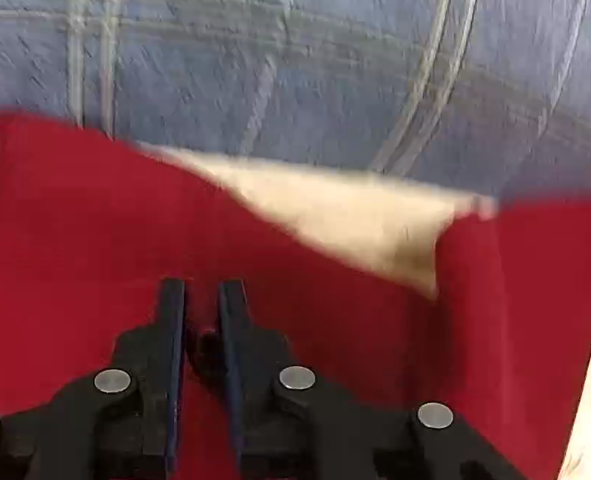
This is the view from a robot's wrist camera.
Estimate the camera's range to the surface at [242, 387]. (Unit: cm) It's about 8.1 centimetres away.
Estimate the camera's range to the surface at [41, 346]. (Unit: cm) It's about 14.0 centimetres away.
Estimate the camera's range to the surface at [132, 321]. (Unit: cm) It's about 15.6 centimetres away.
Estimate the camera's range to the surface at [355, 4]. (Unit: cm) It's about 17.4 centimetres away.
